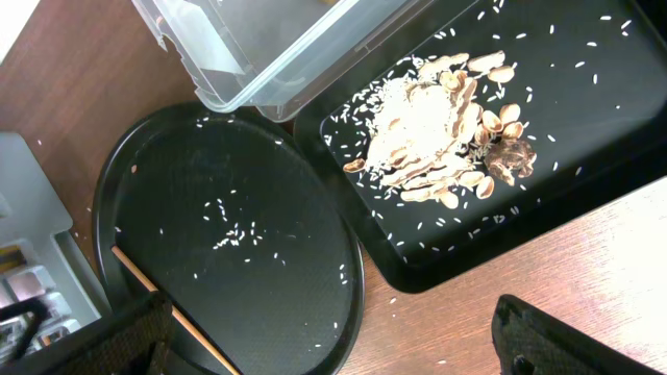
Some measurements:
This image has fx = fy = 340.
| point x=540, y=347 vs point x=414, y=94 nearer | point x=540, y=347 |
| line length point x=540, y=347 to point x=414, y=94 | 0.25 m |
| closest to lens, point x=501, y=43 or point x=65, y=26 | point x=501, y=43 |
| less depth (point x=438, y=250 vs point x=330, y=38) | point x=330, y=38 |
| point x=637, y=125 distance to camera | 0.25 m |
